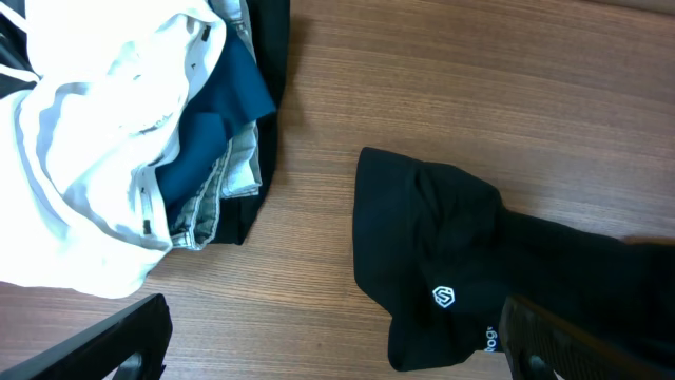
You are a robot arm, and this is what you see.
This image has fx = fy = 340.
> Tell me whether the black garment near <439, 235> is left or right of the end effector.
For the black garment near <439, 235>, it's right.
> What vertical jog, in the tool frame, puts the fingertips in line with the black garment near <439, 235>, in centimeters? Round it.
It's 12 cm down.
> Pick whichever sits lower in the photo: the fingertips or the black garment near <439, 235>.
In the photo, the fingertips appear lower than the black garment near <439, 235>.
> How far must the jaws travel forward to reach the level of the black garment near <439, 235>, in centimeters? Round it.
22 cm forward.
